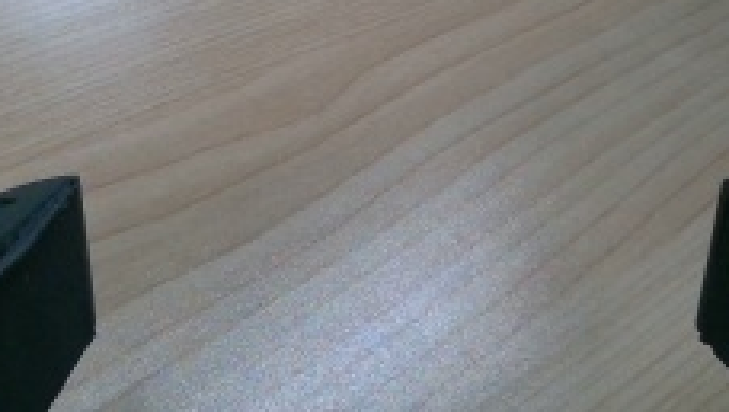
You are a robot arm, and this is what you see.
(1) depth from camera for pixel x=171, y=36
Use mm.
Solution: About 172 millimetres.
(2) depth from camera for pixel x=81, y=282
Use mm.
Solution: About 91 millimetres.
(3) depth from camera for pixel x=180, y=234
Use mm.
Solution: About 137 millimetres.
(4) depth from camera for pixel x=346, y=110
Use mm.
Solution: About 163 millimetres.
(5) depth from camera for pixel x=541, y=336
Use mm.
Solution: About 133 millimetres.
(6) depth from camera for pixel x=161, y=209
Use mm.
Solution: About 140 millimetres.
